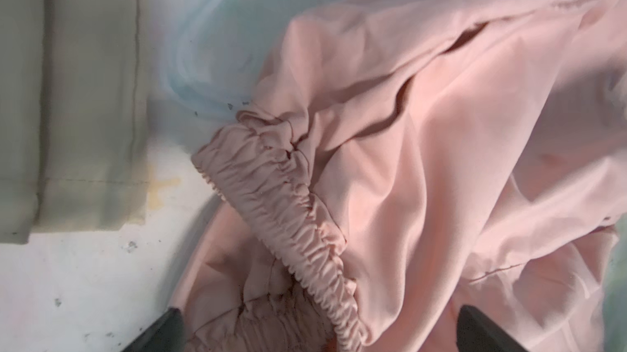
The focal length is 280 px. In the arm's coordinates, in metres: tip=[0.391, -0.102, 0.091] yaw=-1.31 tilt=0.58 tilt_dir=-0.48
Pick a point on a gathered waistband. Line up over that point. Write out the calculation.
Gathered waistband: pixel (302, 231)
Where the gripper would land: (293, 284)
Offset right in the image ≈ 0.004 m
Offset up in the image ≈ 0.020 m
Image right, in the arm's axes = (cos(yaw), sin(yaw)) = (cos(-1.31), sin(-1.31)) = (0.258, -0.966)
Image up, in the arm's axes = (-sin(yaw), cos(yaw)) = (0.966, 0.258)
Move = offset right × image right + offset up × image up = 0.004 × (0.258, -0.966) + 0.020 × (0.966, 0.258) = (0.020, 0.001) m
New position = tip + move = (0.391, -0.102) + (0.020, 0.001) = (0.411, -0.101) m
Length of the move = √(0.020² + 0.001²) = 0.02002 m
Lined up before the move (within 0.02 m)? 0.02002 ≥ 0.02, so no
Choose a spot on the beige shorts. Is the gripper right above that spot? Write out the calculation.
Beige shorts: pixel (31, 60)
Where the gripper would land: (293, 284)
Offset right in the image ≈ -0.099 m
Offset up in the image ≈ 0.088 m
Image right, in the arm's axes = (cos(yaw), sin(yaw)) = (cos(-1.31), sin(-1.31)) = (0.258, -0.966)
Image up, in the arm's axes = (-sin(yaw), cos(yaw)) = (0.966, 0.258)
Move = offset right × image right + offset up × image up = -0.099 × (0.258, -0.966) + 0.088 × (0.966, 0.258) = (0.059, 0.118) m
New position = tip + move = (0.391, -0.102) + (0.059, 0.118) = (0.450, 0.016) m
Length of the move = √(0.059² + 0.118²) = 0.132 m
Lined up (within 0.02 m)? 0.132 ≥ 0.02, so no
